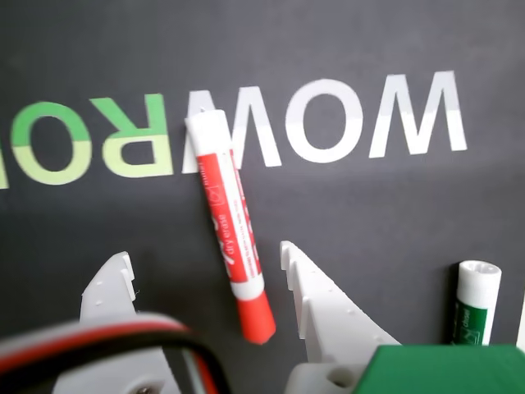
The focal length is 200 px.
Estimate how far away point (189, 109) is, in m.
0.107
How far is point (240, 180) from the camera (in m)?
0.112
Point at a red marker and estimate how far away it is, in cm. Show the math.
Position in the image: (229, 222)
Opposite edges: (203, 110), (259, 343)
Size in the image = √((259 - 203)² + (343 - 110)²) = 240 px
Real size ≈ 12.6 cm
Depth = focal length × real size / size in the image = 200 × 12.6 / 240 = 10.5 cm
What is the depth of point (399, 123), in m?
0.111
